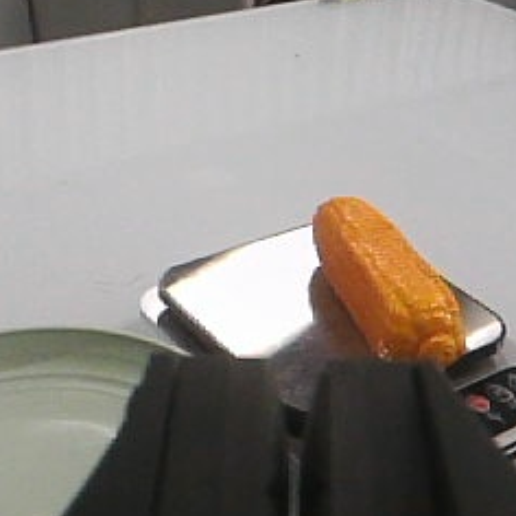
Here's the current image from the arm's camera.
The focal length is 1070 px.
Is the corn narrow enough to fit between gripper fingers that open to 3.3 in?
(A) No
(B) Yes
(B)
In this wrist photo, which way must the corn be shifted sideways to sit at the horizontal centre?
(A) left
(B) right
(A)
